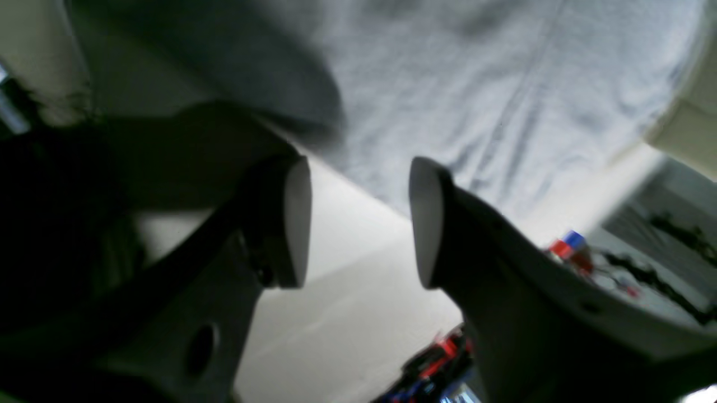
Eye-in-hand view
Prompt: How far does the camera sit from the spot at [531, 354], in cm? Roughly is fine.
Response: Around 6 cm

Prompt: How far does the camera sit from the spot at [343, 173], in cm? Roughly is fine.
Response: Around 13 cm

Prompt: How far does the camera sit from the spot at [514, 89], in cm? Roughly is fine.
Response: Around 16 cm

Prompt: How far does the camera sit from the spot at [518, 266], in cm? Roughly is fine.
Response: Around 6 cm

Prompt: How far does the camera sit from the spot at [573, 128], in cm? Roughly is fine.
Response: Around 25 cm

Prompt: How far does the camera sit from the spot at [345, 154], in cm? Roughly is fine.
Response: Around 12 cm

Prompt: Give me the range from the camera to the spot at [377, 169]. Measure in cm. Roughly is fine.
Response: Around 14 cm

Prompt: distance from the spot at [573, 128] to the spot at [531, 354], in cm? Roughly is fine.
Response: Around 26 cm

